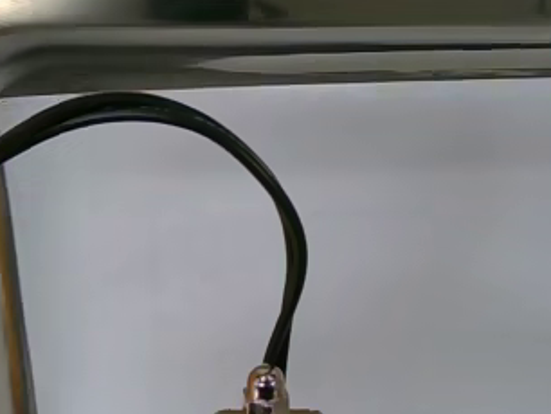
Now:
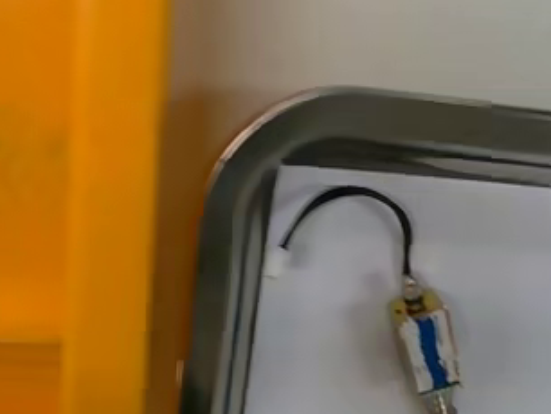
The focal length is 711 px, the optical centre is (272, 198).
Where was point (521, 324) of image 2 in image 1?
[381, 266]
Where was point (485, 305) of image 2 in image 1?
[326, 246]
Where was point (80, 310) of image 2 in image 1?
out of view
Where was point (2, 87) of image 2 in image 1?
out of view
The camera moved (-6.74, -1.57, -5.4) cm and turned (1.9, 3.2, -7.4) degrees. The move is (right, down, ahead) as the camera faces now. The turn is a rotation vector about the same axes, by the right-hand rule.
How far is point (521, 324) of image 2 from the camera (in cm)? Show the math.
Match in image 1: (381, 266)
Lens distortion: small
With the camera's turn undone = (381, 266) rotated by (-1.9, -3.2, 7.4) degrees = (330, 300)
Parallax in x = 330 - 521 = -191 px
Pixels from centre = 330 - 272 = 58 px
Depth = (focal length × move right - pixels from centre × move ahead) / parallax = (711 × (-6.74) - 58 × (-5.4)) / (-191) = (-4792.14 - (-313.2)) / (-191) = -4478.94 / (-191) = 23.4 cm
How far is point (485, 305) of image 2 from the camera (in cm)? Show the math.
Match in image 1: (326, 246)
Lens distortion: small
With the camera's turn undone = (326, 246) rotated by (-1.9, -3.2, 7.4) degrees = (278, 274)
Parallax in x = 278 - 485 = -207 px
Pixels from centre = 278 - 272 = 6 px
Depth = (focal length × move right - pixels from centre × move ahead) / parallax = (711 × (-6.74) - 6 × (-5.4)) / (-207) = (-4792.14 - (-32.4)) / (-207) = -4759.74 / (-207) = 23.0 cm
